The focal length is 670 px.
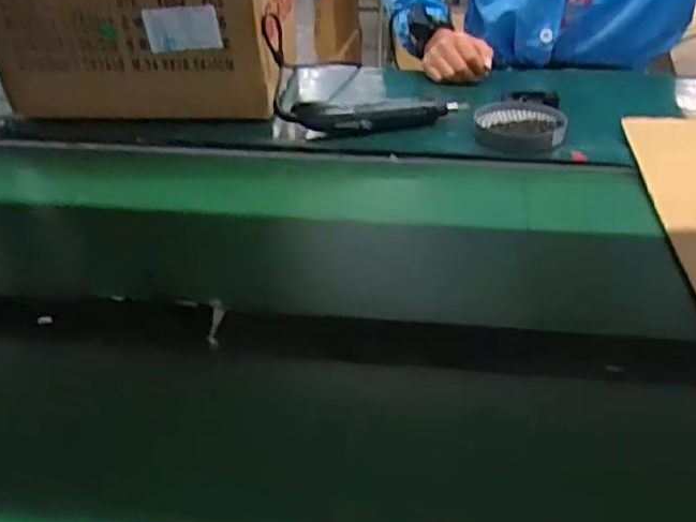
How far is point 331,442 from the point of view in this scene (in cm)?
65.1

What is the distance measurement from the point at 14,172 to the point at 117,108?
0.15 metres

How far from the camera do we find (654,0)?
41.78 inches

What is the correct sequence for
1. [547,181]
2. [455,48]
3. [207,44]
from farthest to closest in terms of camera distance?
[455,48], [207,44], [547,181]

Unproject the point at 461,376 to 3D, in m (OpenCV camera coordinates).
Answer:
(0.116, 0.118, 0.674)

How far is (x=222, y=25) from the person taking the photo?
2.742 feet

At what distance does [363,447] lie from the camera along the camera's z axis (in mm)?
658

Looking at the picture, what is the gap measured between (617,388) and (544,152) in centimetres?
31.8

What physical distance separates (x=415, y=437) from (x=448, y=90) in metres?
0.60

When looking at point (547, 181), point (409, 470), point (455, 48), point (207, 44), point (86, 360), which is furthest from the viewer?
point (455, 48)

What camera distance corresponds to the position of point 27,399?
57.2 cm

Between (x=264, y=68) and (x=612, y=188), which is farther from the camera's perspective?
(x=264, y=68)

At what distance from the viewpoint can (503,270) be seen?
2.207 feet

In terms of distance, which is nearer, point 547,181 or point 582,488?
point 582,488

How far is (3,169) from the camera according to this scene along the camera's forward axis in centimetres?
84.4

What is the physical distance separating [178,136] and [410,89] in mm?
378

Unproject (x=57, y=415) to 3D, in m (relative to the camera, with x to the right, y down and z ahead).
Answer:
(-0.243, 0.130, 0.579)

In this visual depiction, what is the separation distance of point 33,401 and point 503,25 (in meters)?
0.90

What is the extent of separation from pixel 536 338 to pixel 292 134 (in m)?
0.51

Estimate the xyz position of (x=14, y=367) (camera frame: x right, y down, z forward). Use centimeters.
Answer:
(-27.3, 8.8, 57.2)

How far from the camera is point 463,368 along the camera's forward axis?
67.5 cm

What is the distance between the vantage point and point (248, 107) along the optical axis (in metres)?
0.88

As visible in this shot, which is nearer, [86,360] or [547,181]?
[86,360]
